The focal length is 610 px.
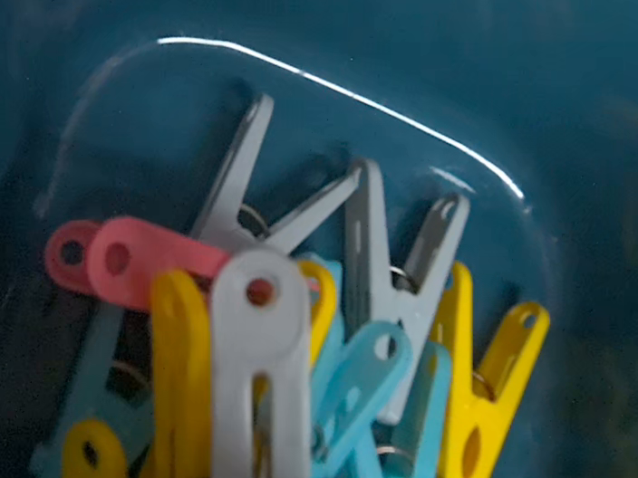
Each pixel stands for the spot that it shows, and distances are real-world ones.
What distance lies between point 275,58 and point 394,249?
5.3cm

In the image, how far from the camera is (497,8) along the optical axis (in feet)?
0.40

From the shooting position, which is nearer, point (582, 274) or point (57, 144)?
point (57, 144)

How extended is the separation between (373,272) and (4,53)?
89mm

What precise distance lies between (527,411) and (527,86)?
7.8 cm

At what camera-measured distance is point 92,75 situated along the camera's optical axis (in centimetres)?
12.4

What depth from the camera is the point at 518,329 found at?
0.17 m

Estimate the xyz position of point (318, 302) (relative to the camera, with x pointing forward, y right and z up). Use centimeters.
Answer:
(11.9, -0.1, -1.1)

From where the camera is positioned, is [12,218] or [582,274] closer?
[12,218]

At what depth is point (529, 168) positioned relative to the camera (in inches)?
6.62

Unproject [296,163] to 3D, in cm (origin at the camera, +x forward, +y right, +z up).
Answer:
(14.6, -0.6, 1.7)

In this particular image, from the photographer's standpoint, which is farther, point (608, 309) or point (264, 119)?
point (608, 309)

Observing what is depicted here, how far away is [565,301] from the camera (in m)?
0.17

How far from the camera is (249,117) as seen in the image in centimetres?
13.7

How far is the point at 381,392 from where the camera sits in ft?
0.45

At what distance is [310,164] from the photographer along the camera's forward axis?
0.484 ft

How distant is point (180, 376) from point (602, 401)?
11.5cm

